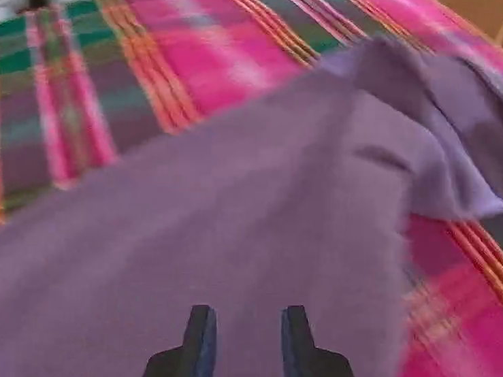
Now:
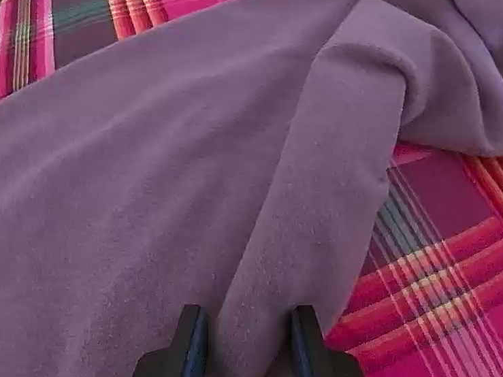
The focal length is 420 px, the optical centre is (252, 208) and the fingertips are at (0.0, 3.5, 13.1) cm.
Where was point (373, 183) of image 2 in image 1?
[386, 248]
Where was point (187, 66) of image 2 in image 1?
[234, 157]
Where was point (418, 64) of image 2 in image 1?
[406, 154]
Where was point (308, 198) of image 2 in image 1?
[335, 265]
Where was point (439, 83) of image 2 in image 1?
[422, 166]
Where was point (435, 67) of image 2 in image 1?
[419, 154]
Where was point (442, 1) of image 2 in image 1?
[423, 97]
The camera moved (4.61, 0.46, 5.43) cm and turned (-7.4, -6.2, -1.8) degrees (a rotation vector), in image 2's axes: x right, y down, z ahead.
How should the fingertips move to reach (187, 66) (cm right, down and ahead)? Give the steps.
Match in image 1: (234, 157)
Lens distortion: small
With the camera's turn undone = (234, 157) rotated by (7.4, 6.2, 1.8) degrees = (282, 101)
Shift in x = 282 - 187 = 95 px
Pixels from centre = 282 - 252 = 30 px
Depth = (focal length · move right - pixels from centre · move ahead) / shift = (420 · 4.61 - 30 · 5.43) / 95 = (1936.2 - 162.9) / 95 = 1773.3 / 95 = 18.7 cm
Right of the camera ≈ -3.1 cm
Down from the camera ≈ -6.6 cm
Offset = (right, down, depth) - fingertips = (-3.1, -6.6, 18.7) - (0.0, 3.5, 13.1) = (-3.1, -10.1, 5.6) cm
Is that point where the fingertips would close? no
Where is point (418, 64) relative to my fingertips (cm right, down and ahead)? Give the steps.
Match in image 1: (406, 154)
Lens distortion: large, but it mostly cancels out here
With the camera's turn undone = (406, 154) rotated by (7.4, 6.2, 1.8) degrees = (467, 100)
Shift in x = 467 - 418 = 49 px
Pixels from centre = 467 - 252 = 215 px
Depth = (focal length · move right - pixels from centre · move ahead) / shift = (420 · 4.61 - 215 · 5.43) / 49 = (1936.2 - 1167.45) / 49 = 768.75 / 49 = 15.7 cm
Right of the camera ≈ 6.8 cm
Down from the camera ≈ -5.9 cm
Offset = (right, down, depth) - fingertips = (6.8, -5.9, 15.7) - (0.0, 3.5, 13.1) = (6.8, -9.4, 2.6) cm
Is that point where the fingertips would close? no
